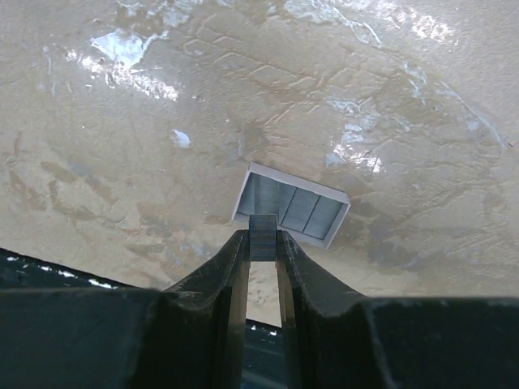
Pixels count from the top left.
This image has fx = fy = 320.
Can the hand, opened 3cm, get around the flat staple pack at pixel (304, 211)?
Yep

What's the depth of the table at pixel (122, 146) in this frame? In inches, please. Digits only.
6.4

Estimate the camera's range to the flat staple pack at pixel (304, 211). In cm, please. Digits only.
16.9

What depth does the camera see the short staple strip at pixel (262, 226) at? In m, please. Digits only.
0.156

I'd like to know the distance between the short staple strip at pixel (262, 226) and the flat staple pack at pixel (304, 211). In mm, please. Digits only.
27

